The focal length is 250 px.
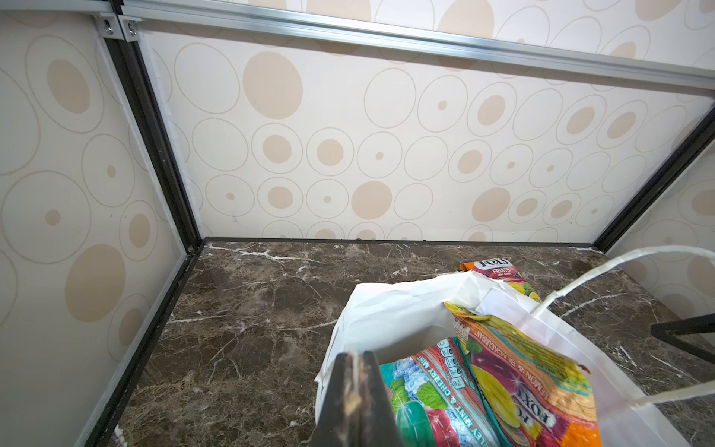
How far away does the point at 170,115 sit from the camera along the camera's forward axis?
0.464 metres

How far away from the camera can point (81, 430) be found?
13.61 inches

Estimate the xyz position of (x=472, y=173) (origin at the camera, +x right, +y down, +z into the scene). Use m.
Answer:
(0.292, -0.116, 0.620)

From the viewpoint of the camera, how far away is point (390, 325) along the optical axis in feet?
0.792

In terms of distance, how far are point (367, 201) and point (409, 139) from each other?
0.560ft

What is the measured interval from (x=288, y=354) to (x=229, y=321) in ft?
0.408

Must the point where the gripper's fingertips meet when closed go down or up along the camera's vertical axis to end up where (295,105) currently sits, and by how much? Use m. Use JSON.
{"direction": "up", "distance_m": 0.264}

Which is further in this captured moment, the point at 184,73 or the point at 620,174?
the point at 620,174

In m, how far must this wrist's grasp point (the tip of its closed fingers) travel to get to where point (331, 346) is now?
0.087

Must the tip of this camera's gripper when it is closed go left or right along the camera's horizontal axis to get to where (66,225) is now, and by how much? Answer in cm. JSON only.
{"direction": "left", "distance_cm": 37.0}

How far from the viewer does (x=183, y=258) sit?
23.55 inches

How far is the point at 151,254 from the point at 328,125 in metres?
0.424

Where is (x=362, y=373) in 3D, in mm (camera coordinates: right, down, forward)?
(3, 45, 80)

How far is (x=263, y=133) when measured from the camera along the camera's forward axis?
1.655ft

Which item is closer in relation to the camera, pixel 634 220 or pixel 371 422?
pixel 371 422

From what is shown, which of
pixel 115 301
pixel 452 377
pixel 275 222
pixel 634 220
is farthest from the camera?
pixel 634 220

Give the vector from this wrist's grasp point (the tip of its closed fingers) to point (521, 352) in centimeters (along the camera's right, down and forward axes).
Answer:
(12.4, 3.8, 8.9)

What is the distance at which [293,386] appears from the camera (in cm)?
38.4

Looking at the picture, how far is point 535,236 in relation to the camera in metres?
0.769

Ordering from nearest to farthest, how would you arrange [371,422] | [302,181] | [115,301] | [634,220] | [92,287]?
1. [371,422]
2. [92,287]
3. [115,301]
4. [302,181]
5. [634,220]

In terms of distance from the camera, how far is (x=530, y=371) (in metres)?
0.172

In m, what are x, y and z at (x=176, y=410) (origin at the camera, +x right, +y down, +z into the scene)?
(-0.247, 0.243, 0.346)

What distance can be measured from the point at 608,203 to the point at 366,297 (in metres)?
0.897

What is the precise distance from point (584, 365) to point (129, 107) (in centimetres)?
66.3

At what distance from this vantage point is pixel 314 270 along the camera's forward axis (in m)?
0.564

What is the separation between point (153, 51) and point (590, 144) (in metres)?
0.925
